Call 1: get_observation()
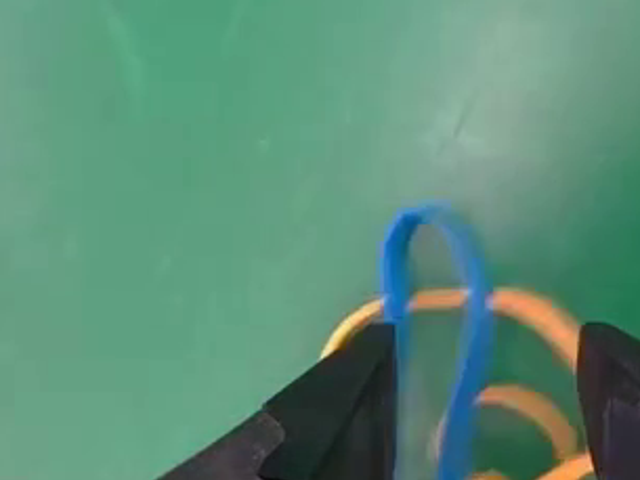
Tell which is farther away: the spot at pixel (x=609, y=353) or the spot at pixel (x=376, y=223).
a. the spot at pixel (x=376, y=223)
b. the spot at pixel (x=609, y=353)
a. the spot at pixel (x=376, y=223)
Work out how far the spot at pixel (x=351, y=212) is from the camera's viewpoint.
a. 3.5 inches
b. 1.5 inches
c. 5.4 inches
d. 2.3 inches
c. 5.4 inches
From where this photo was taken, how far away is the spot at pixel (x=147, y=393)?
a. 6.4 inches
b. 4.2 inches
a. 6.4 inches
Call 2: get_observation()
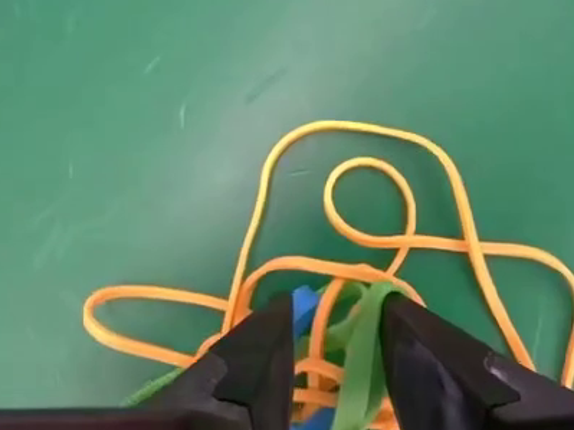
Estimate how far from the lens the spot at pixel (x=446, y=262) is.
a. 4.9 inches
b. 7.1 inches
a. 4.9 inches
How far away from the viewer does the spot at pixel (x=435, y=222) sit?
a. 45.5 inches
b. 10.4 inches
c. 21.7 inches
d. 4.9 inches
d. 4.9 inches
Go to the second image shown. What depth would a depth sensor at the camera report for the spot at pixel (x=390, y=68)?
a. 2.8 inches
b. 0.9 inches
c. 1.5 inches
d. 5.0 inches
d. 5.0 inches
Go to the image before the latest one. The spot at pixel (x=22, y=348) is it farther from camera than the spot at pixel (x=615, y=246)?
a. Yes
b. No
a. Yes
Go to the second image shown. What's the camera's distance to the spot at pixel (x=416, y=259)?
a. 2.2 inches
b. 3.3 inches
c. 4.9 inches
c. 4.9 inches
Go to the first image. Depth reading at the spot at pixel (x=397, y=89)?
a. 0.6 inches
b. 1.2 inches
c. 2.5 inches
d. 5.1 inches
d. 5.1 inches
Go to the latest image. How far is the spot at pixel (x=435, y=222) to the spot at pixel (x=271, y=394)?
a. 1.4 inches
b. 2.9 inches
b. 2.9 inches
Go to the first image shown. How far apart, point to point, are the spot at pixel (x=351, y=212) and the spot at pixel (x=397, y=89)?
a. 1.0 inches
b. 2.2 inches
a. 1.0 inches
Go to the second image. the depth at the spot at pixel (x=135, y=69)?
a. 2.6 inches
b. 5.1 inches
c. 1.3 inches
b. 5.1 inches
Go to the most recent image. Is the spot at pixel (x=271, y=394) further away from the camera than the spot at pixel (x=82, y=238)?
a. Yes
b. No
b. No
